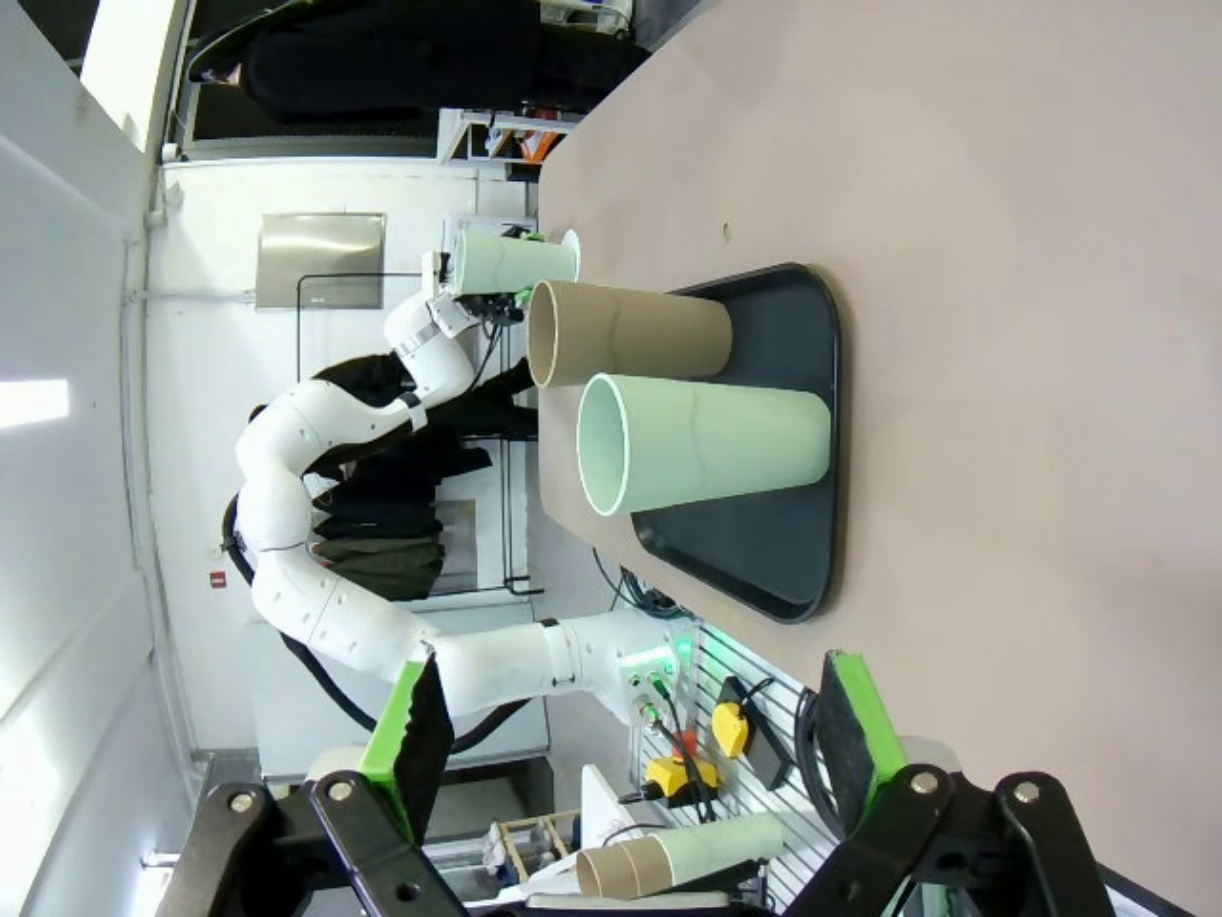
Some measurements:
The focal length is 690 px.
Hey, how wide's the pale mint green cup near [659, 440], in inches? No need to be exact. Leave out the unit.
3
